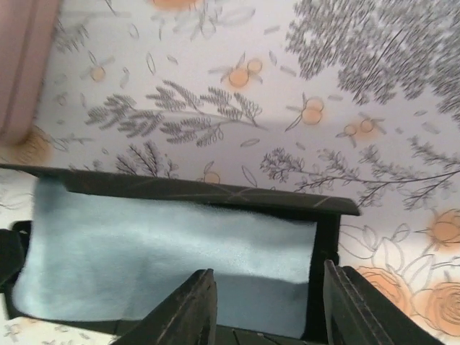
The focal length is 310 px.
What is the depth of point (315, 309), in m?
0.155
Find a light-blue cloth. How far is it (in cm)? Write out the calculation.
Pixel: (118, 249)
Endpoints: (29, 246), (307, 292)
Span in the image = √((307 − 29)² + (292 − 246)²) = 282 px
Actual span ≈ 13.7 cm
Distance from the camera = focal length × actual span / span in the image = 310 × 13.7 / 282 = 15.1 cm
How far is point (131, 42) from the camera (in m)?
0.188
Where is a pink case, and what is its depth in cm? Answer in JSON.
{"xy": [8, 25], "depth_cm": 16.9}
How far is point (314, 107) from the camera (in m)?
0.171
